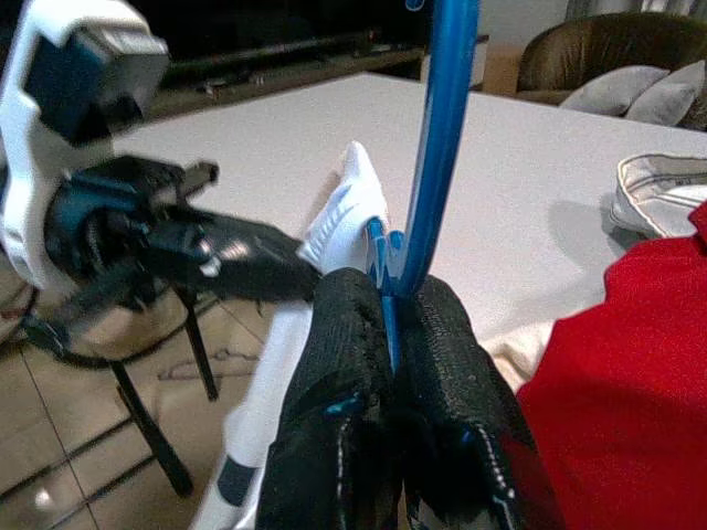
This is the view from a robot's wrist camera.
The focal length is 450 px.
Give the depth of the blue bar near (441, 142) relative to the camera. Roughly is fine. about 55 millimeters
Give the depth of the point at (577, 225) relative to the camera. Roughly is fine. about 468 millimeters
Give the depth of the point at (583, 403) relative to the camera. Roughly is fine. about 217 millimeters
Give the depth of the point at (41, 205) relative to the camera. Roughly is fine. about 160 millimeters
Give the depth of the point at (591, 400) relative to the camera. Roughly is fine. about 214 millimeters
Give the depth of the point at (61, 483) relative to the camera. Roughly is fine. about 997 millimeters
The point at (194, 242) is how far from the camera? Roughly is fine. about 160 millimeters
Find the depth of the point at (133, 242). Roughly is fine. about 163 millimeters
